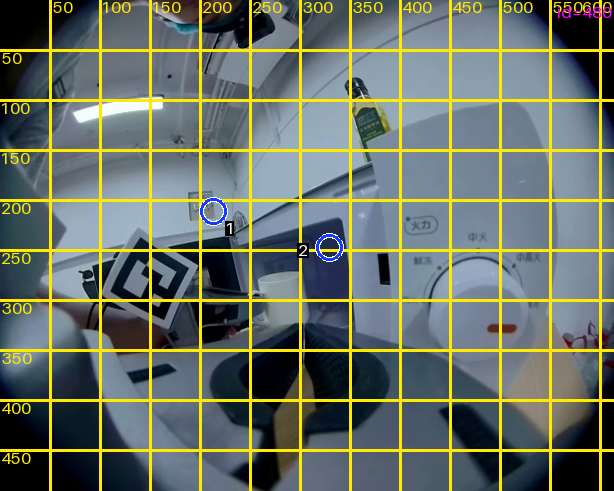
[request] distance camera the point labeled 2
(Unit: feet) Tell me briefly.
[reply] The camera is 1.5 ft from the point labeled 2.
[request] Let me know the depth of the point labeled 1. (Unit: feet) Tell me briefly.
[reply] About 7.8 ft from the camera.
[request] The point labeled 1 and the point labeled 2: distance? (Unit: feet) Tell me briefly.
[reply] Close to 9.0 ft.
